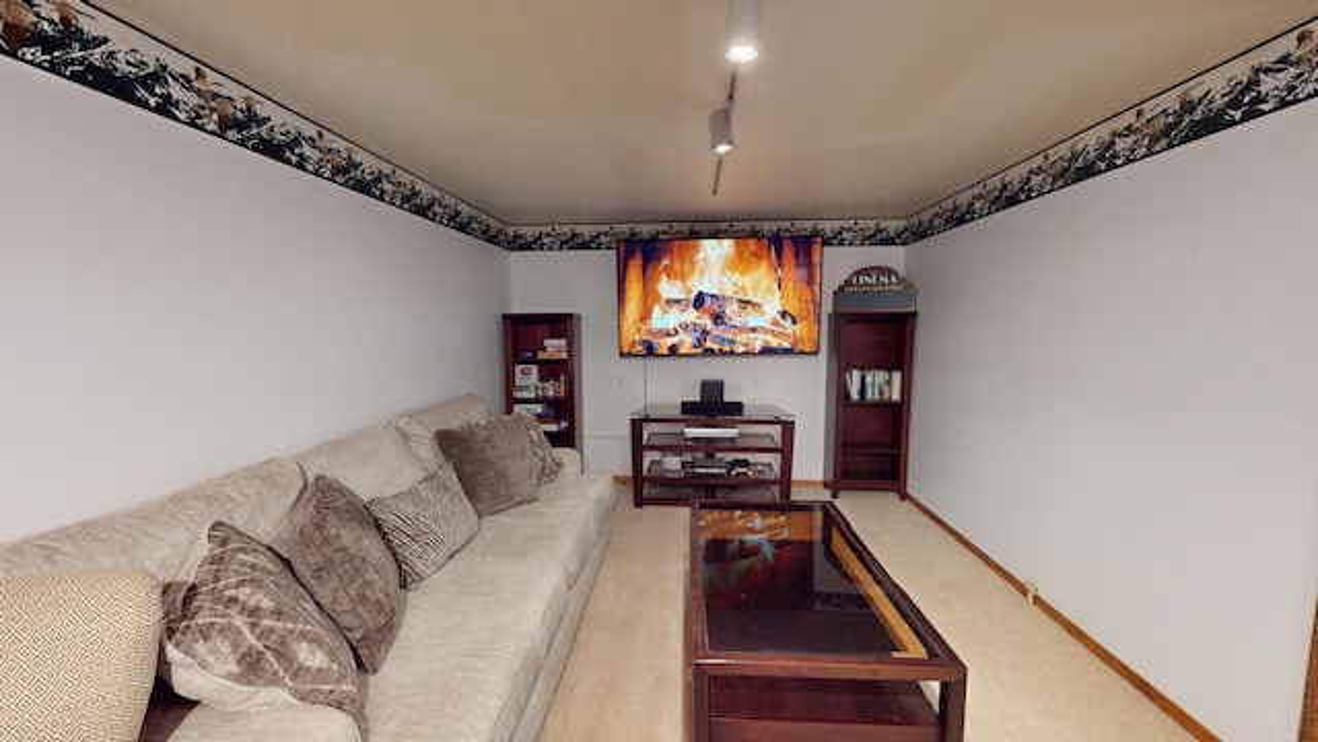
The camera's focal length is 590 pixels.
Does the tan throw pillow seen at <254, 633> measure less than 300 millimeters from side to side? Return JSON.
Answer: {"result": false}
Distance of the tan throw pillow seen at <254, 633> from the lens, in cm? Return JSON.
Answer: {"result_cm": 118.0}
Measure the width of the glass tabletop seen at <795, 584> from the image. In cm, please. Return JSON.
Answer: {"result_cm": 51.3}
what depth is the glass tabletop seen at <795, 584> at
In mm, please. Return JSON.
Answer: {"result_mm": 1872}
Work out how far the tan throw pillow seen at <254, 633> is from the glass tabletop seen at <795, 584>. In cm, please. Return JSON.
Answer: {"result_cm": 144.0}
